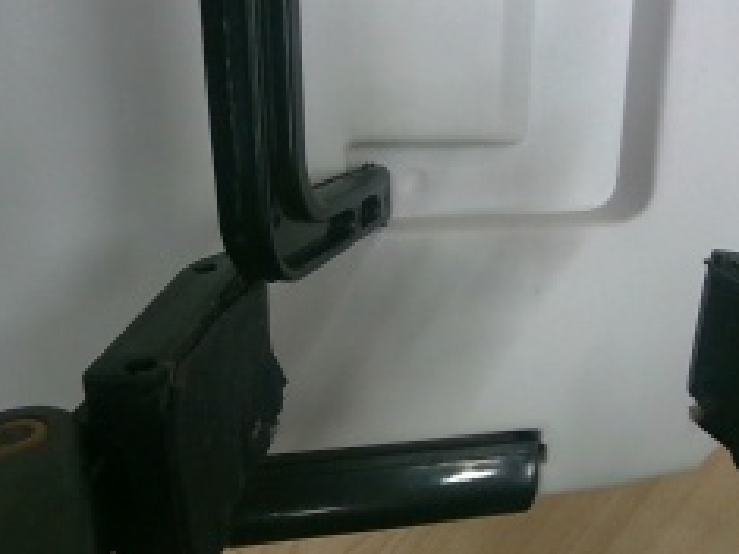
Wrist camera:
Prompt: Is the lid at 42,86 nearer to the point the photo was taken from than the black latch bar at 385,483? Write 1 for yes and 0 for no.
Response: 1

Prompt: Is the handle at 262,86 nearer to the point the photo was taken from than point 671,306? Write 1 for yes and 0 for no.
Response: 1

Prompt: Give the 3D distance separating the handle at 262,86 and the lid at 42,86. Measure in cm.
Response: 6.3 centimeters.

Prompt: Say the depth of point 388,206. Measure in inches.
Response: 5.1 inches.

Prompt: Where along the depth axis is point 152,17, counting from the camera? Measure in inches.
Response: 4.7 inches.

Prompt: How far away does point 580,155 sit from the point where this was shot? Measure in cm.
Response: 13.7 centimeters.

